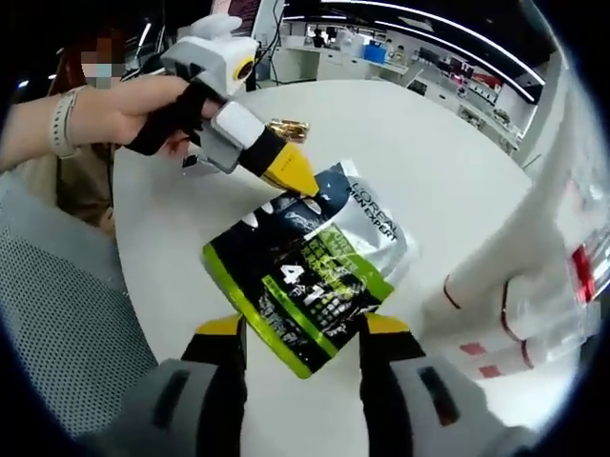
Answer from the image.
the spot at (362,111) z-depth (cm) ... 36
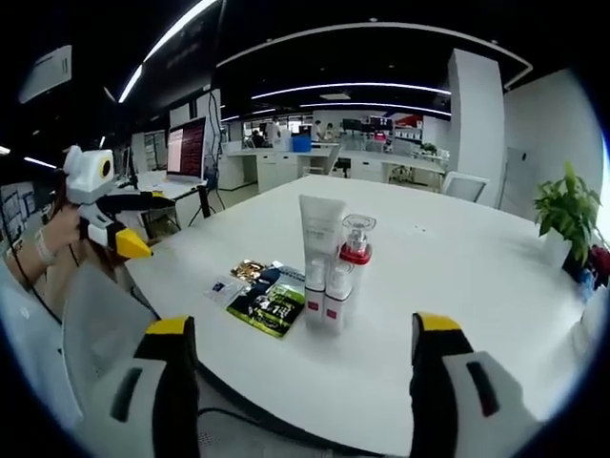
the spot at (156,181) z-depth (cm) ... 77
